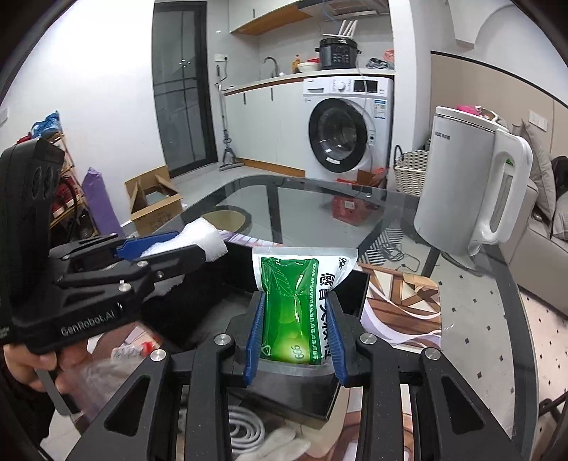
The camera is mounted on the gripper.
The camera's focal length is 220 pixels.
Camera-to-foam at pixel [209, 241] range?
0.5 ft

Figure out whether the spot at pixel [114, 198] or the spot at pixel [200, 259] is nearer the camera.
the spot at pixel [200, 259]

Camera-to-spot at pixel [186, 146] range?
6.3 ft

Okay, the spot at pixel [278, 158] versus the spot at pixel [208, 334]: which one's closer to the camera?
the spot at pixel [208, 334]

How long would a straight line from the spot at pixel [200, 259] to the spot at pixel [208, 334] be?
0.3 ft

Next, the distance between the foam at pixel [209, 241] and the spot at pixel [186, 146].
7.6 ft

